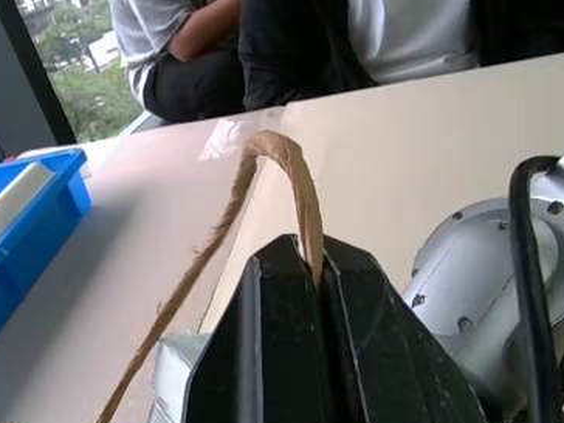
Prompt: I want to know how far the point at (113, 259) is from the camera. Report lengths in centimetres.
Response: 53.8 centimetres.

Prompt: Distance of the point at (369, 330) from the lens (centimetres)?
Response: 7.0 centimetres.

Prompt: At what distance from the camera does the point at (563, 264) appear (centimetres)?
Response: 18.4 centimetres.

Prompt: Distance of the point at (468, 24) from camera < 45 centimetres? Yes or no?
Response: No.

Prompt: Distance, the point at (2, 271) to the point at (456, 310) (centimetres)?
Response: 41.7 centimetres.

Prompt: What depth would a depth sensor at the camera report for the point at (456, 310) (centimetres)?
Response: 18.1 centimetres.

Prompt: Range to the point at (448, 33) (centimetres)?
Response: 91.3 centimetres.

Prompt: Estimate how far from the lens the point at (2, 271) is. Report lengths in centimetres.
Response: 49.0 centimetres.

